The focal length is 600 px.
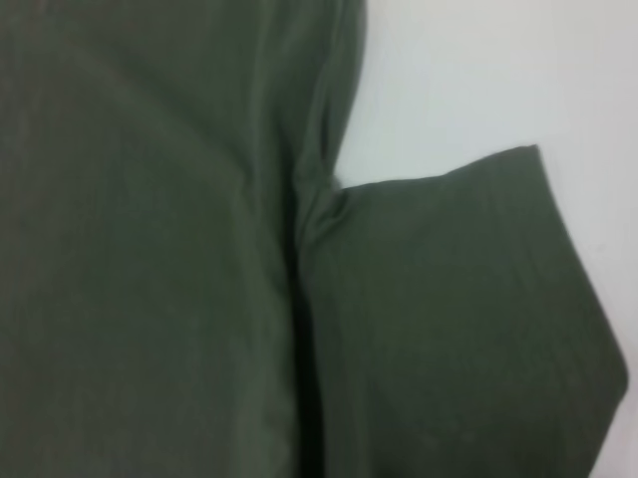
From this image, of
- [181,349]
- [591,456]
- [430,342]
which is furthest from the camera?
[181,349]

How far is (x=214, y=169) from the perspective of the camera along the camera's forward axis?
0.296m

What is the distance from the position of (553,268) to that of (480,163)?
0.051m

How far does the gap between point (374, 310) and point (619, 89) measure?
0.409ft

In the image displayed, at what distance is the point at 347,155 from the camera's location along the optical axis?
270 millimetres

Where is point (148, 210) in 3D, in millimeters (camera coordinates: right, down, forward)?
(-89, -15, 306)

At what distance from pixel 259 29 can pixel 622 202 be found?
0.199 metres

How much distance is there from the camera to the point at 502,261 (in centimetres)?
22.4

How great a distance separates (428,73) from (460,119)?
29 mm

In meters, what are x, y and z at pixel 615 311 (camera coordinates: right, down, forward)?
(0.098, 0.024, 0.204)

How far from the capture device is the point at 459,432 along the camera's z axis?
21.2cm

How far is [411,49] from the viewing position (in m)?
0.276

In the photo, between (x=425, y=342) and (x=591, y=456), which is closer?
(x=591, y=456)

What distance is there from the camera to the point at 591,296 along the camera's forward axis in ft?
0.683

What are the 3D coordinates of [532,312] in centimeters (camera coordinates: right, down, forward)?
(7.3, 2.5, 21.4)

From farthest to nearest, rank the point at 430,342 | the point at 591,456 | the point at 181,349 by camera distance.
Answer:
1. the point at 181,349
2. the point at 430,342
3. the point at 591,456

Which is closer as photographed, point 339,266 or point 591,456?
point 591,456

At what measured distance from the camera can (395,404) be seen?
0.226 meters

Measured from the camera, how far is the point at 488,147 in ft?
0.797

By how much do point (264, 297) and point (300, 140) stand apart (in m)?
0.075

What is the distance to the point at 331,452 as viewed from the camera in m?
0.230

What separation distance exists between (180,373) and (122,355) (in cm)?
3.6

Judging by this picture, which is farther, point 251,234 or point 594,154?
point 251,234
